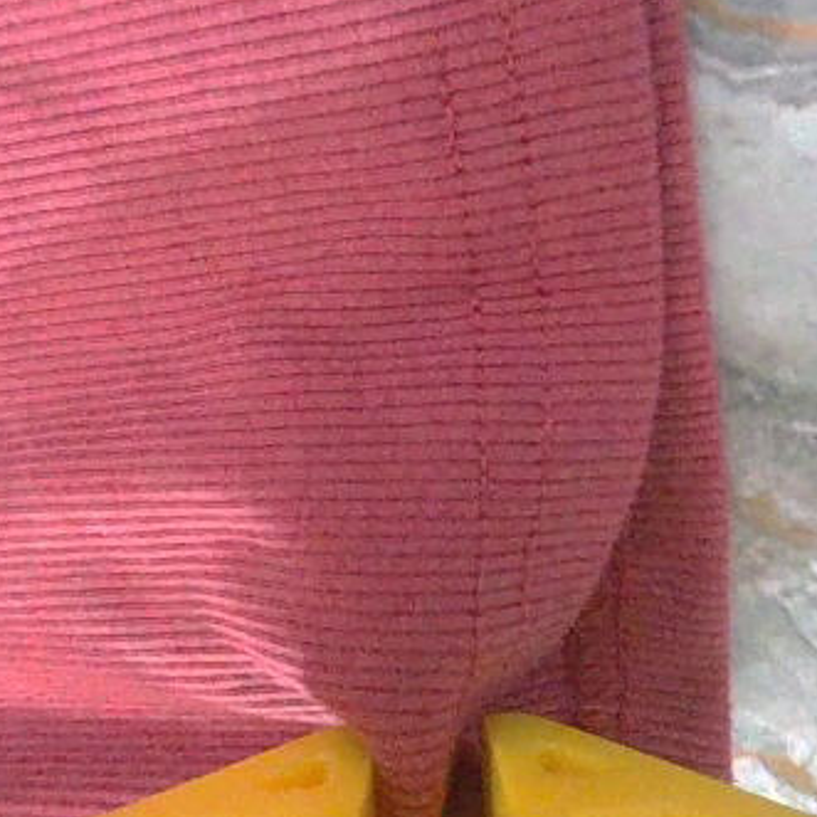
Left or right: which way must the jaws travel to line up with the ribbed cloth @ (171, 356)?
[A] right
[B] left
B

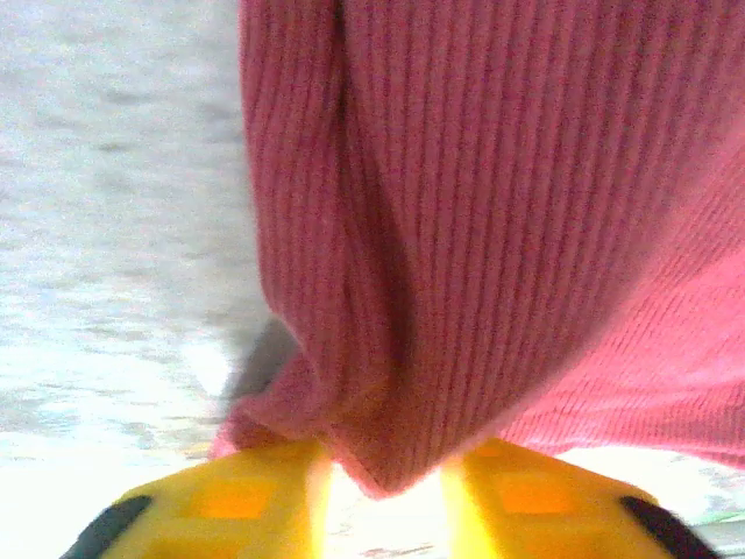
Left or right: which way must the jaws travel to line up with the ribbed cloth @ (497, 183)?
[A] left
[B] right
B

